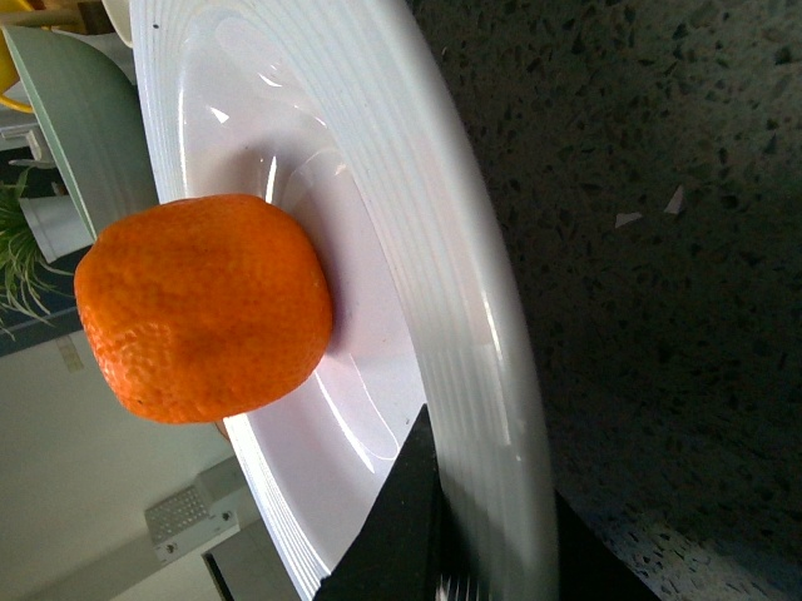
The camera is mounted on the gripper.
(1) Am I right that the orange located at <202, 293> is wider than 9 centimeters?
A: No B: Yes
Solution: A: No
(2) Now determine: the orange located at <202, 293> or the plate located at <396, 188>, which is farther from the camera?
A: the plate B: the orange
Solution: B: the orange
